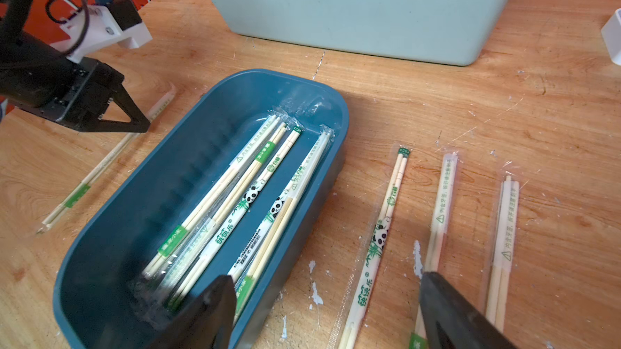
Q: left shift needed to align gripper with the dark blue storage box at column 152, row 181?
A) No B) Yes
A: B
Q: How far is the dark blue storage box at column 152, row 181 from me, looking through this camera?
A) 31 inches B) 57 inches C) 9 inches D) 17 inches
A: C
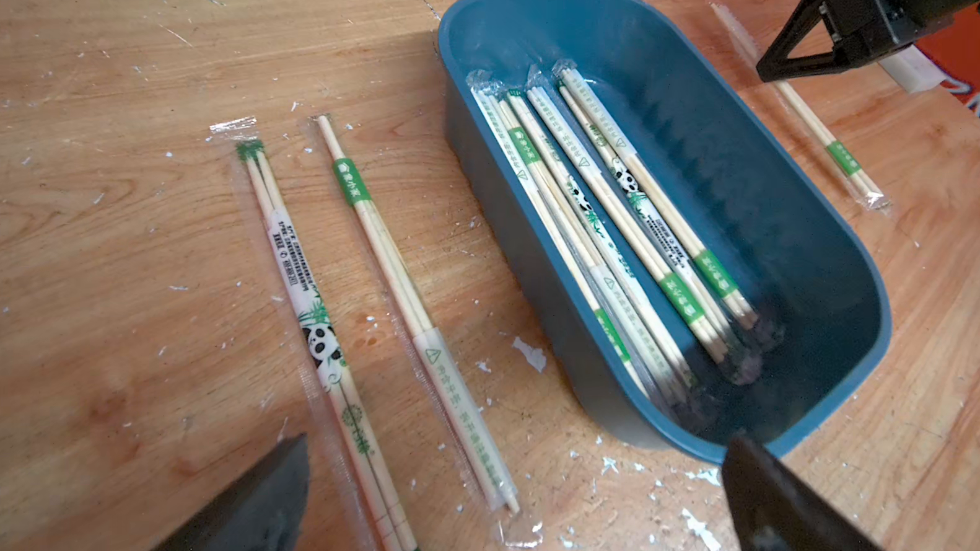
Q: left shift needed to align gripper with the dark blue storage box at column 748, row 169?
A) No B) Yes
A: A
Q: How far is the dark blue storage box at column 748, row 169 from me, looking through this camera?
A) 10 inches B) 20 inches
A: A
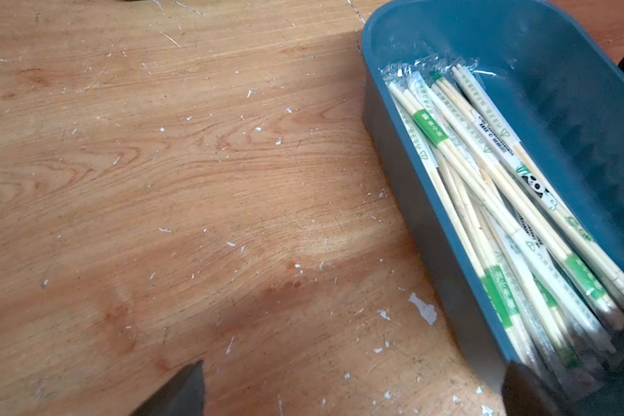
Q: left shift needed to align gripper with the paired disposable chopsticks at column 511, row 224?
A) No B) Yes
A: A
Q: How far is the paired disposable chopsticks at column 511, row 224 from me, looking through this camera?
A) 16 inches B) 8 inches C) 4 inches
A: B
